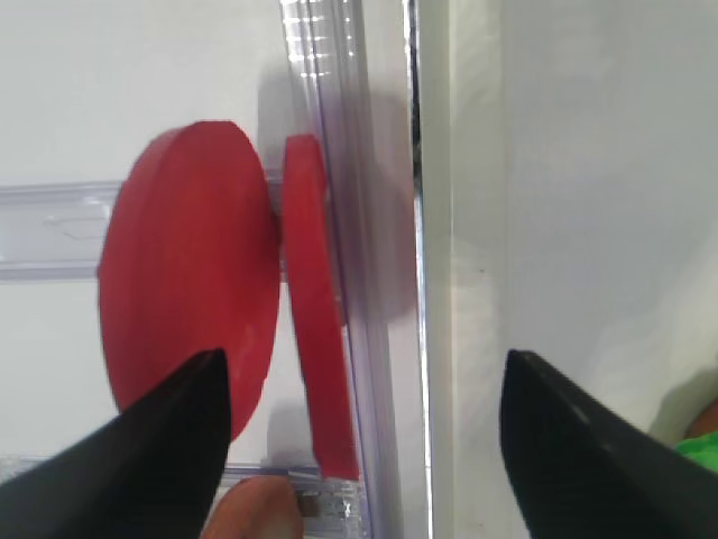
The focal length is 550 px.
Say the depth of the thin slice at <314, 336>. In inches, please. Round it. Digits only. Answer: 4
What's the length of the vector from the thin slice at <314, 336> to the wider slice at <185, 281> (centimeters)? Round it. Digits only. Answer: 3
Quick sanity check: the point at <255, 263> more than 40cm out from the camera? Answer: No
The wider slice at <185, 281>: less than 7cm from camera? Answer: No
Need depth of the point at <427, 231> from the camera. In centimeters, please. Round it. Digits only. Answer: 18
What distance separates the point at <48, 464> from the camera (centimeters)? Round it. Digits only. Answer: 7
